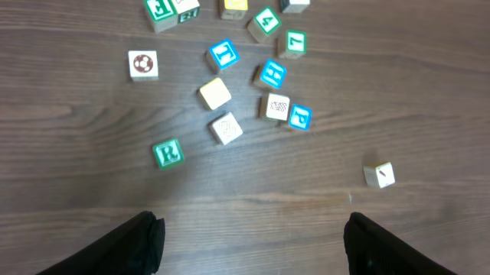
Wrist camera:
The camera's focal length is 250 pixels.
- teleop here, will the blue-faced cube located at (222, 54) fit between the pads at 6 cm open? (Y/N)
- Y
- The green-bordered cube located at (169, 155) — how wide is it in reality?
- Around 3.0 cm across.
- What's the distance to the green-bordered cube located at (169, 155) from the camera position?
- Depth: 29.4 cm.
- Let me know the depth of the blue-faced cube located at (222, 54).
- Maybe 30.6 cm.
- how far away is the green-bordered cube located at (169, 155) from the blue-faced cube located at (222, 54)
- roughly 13.8 cm
